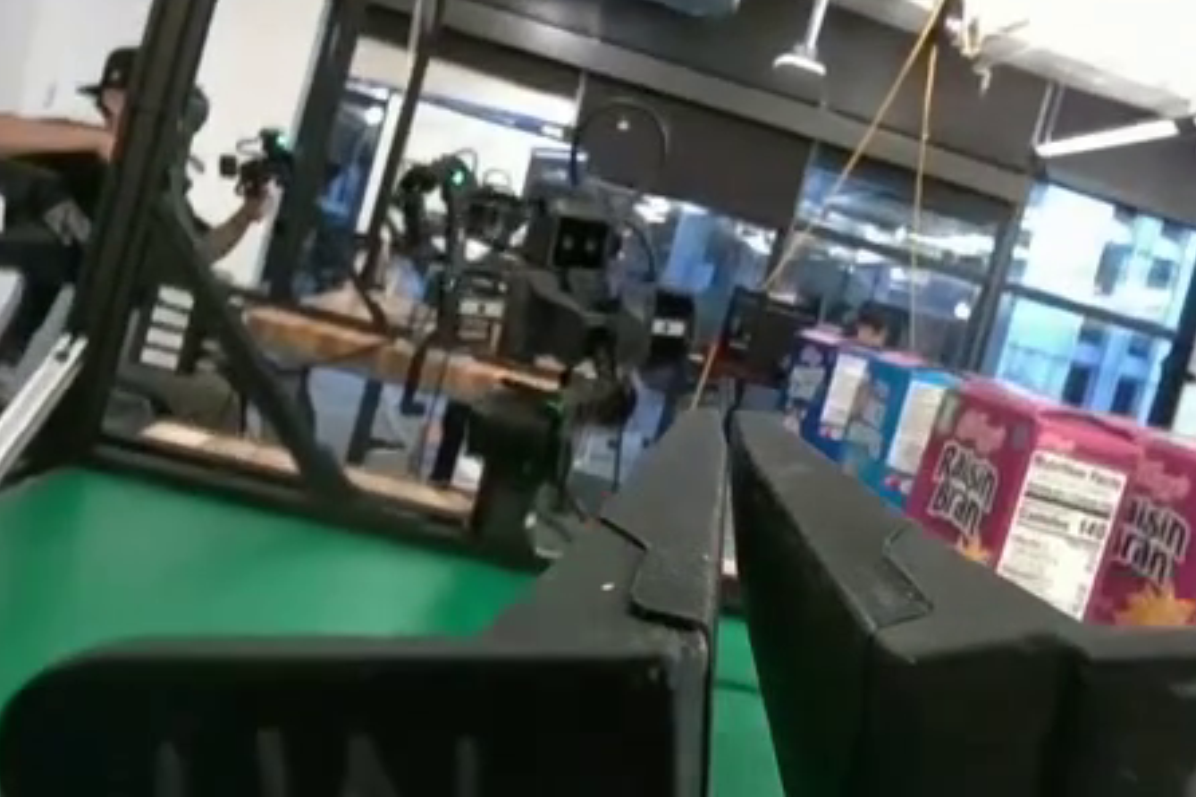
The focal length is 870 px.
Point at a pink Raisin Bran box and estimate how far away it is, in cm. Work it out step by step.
Location: (1025, 470)
Endpoints: (922, 457), (1113, 528)
Size in the image = √((1113 − 922)² + (528 − 457)²) = 204 px
Real size ≈ 7.3 cm
Distance from the camera = focal length × real size / size in the image = 870 × 7.3 / 204 = 31.1 cm
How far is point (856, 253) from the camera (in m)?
4.693
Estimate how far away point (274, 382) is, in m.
0.822
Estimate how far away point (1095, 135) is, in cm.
474.8
